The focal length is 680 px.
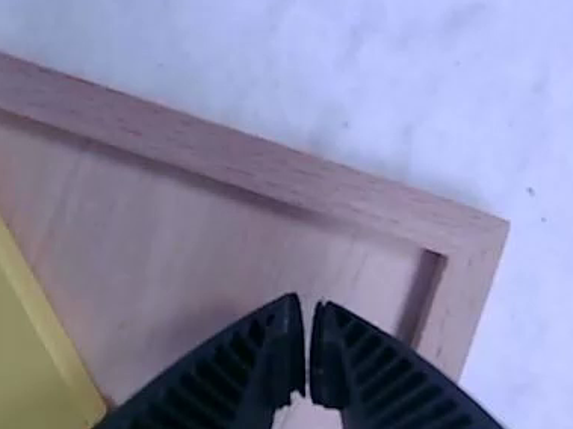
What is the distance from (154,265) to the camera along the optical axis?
136mm

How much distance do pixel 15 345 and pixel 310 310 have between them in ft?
0.18

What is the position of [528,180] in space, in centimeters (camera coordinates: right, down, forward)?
(4.9, -0.7, 13.5)

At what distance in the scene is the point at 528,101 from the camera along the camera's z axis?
0.13 metres

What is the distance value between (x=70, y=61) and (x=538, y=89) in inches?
3.63

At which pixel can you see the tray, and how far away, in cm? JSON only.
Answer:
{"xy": [232, 157], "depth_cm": 13.1}

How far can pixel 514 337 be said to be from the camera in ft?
0.44

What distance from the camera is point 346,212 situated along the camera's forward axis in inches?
5.17

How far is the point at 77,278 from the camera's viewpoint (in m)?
0.14

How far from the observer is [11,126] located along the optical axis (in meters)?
0.14

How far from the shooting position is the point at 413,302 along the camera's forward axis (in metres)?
0.14

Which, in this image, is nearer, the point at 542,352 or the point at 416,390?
the point at 416,390

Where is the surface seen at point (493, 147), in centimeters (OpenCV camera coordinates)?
(4.2, -1.4, 13.5)

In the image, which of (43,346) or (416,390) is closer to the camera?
(416,390)

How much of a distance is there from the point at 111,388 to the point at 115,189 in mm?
39

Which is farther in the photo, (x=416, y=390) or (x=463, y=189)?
(x=463, y=189)

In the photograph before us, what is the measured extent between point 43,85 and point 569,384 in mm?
118

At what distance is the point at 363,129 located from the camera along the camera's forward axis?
136 millimetres
